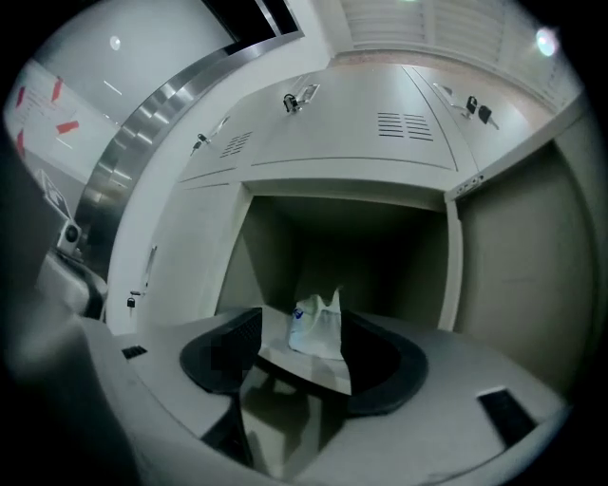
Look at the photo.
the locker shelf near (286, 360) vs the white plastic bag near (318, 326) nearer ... the locker shelf
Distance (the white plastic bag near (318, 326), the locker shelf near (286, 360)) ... 6.4 cm
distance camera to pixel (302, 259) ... 51.4 cm
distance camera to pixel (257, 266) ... 30.0 cm
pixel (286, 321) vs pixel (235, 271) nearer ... pixel (235, 271)
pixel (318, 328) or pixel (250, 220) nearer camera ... pixel (318, 328)
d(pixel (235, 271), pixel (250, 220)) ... 9.5 cm
